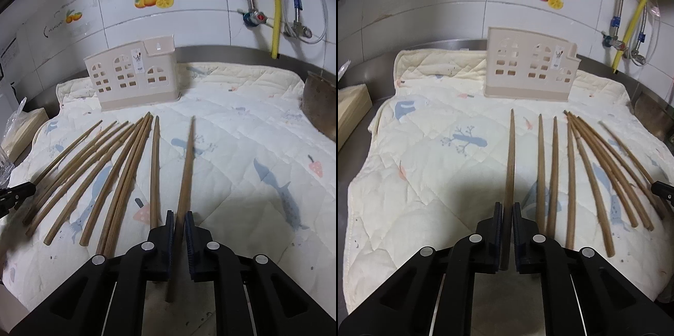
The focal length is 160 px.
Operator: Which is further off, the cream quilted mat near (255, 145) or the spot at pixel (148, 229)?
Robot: cream quilted mat near (255, 145)
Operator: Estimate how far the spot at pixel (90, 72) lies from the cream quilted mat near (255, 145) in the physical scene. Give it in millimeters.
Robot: 351
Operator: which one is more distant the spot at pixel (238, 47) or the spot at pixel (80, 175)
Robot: spot at pixel (238, 47)
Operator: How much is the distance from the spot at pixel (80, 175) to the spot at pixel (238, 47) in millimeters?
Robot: 435
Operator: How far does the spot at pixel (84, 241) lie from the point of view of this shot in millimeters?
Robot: 122
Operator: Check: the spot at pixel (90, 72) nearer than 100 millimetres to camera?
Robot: No
